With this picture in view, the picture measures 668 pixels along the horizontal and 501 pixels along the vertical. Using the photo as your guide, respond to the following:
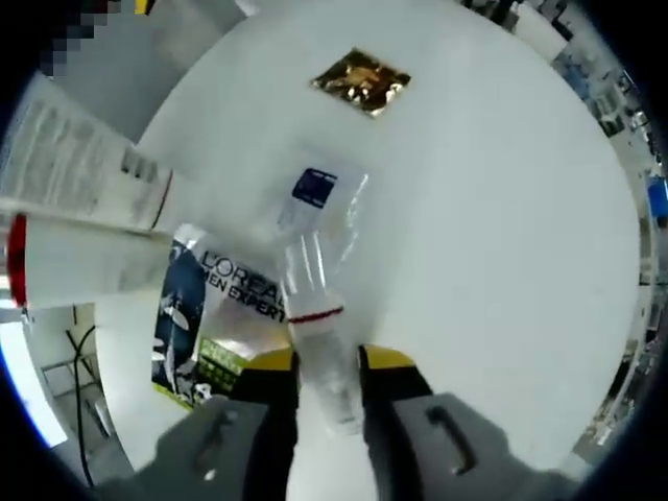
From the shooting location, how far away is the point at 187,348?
0.401ft

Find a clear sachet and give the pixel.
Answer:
(313, 313)

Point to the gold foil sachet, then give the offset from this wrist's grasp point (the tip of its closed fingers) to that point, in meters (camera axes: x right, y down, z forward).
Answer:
[361,78], offset (0.012, -0.191, 0.006)

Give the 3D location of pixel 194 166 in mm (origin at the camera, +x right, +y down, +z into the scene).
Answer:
(-104, -63, 134)

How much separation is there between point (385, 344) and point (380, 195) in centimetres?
9.1

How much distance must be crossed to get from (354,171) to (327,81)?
0.09 meters

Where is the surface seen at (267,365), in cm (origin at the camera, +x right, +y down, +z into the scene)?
(-2.8, 5.1, 8.3)

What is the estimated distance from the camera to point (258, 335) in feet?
0.40

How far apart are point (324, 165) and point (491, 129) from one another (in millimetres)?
148

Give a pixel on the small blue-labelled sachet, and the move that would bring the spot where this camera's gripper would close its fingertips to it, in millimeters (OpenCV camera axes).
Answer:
(313, 189), offset (-22, -91, 0)

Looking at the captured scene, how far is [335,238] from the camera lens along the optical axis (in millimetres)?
126

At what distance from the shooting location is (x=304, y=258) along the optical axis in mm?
124

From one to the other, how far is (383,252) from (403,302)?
0.106ft

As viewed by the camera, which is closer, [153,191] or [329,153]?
[153,191]

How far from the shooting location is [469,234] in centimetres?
12.3

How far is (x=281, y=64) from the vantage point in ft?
0.46

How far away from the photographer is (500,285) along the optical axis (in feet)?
0.39

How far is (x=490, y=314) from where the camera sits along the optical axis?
0.390ft
